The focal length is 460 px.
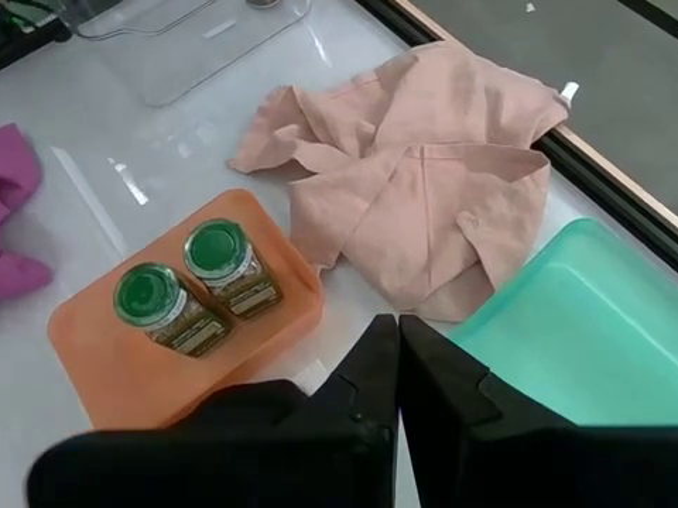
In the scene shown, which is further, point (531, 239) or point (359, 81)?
point (359, 81)

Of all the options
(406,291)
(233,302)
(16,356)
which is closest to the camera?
(233,302)

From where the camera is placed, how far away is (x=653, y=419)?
336mm

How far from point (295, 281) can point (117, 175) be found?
0.23 meters

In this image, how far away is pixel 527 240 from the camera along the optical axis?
0.38 m

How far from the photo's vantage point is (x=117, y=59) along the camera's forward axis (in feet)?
1.79

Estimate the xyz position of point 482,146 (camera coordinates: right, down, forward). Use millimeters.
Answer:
(133, -100, 421)

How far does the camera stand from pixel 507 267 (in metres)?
0.37

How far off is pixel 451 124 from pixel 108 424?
0.38 m

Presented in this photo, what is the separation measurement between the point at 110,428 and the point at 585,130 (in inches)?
61.09

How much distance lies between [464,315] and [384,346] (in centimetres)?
30.7

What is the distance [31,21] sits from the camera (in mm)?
559

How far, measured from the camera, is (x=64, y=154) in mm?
502

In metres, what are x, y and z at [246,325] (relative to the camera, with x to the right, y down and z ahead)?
(-0.079, 0.061, 0.396)

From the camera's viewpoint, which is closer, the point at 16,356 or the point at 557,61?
the point at 16,356

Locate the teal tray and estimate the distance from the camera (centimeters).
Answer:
(603, 332), 36.5 centimeters

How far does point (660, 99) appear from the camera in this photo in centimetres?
144.9

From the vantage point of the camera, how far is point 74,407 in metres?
0.40
